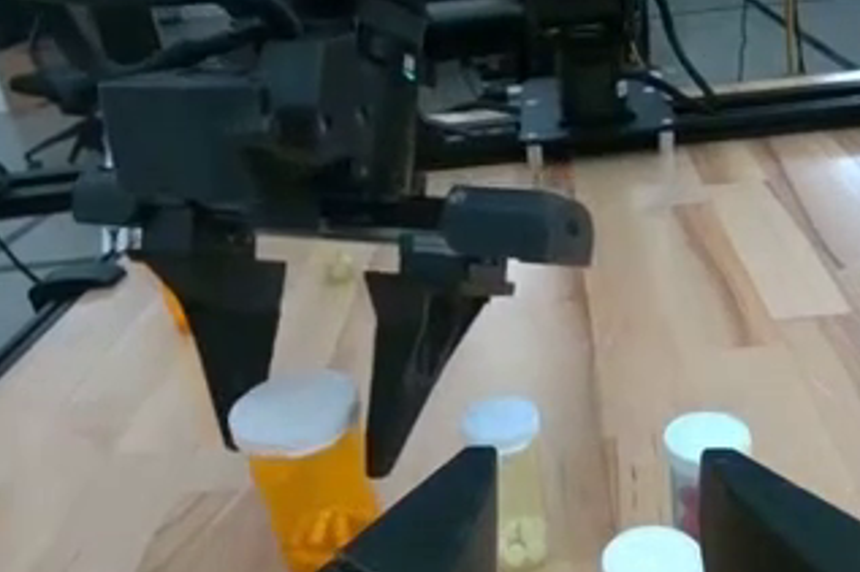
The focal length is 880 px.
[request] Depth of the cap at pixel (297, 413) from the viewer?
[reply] 30.4 cm
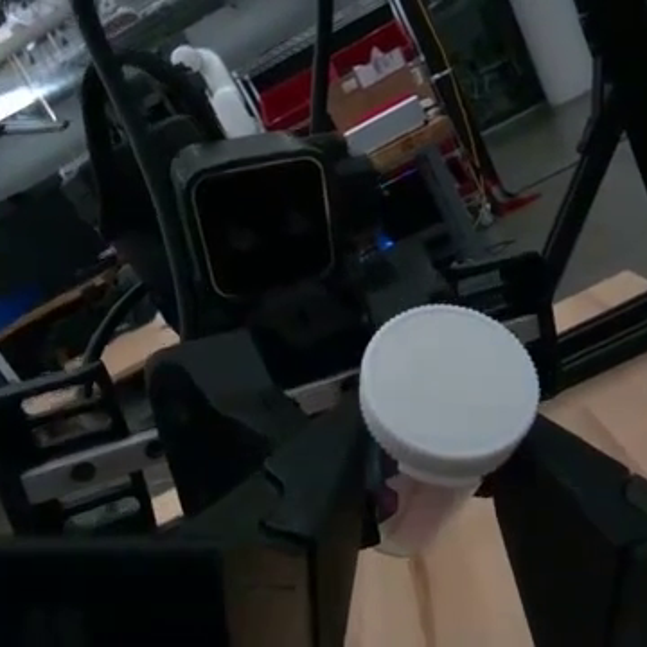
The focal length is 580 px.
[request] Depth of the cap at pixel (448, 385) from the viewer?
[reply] 8.6 cm
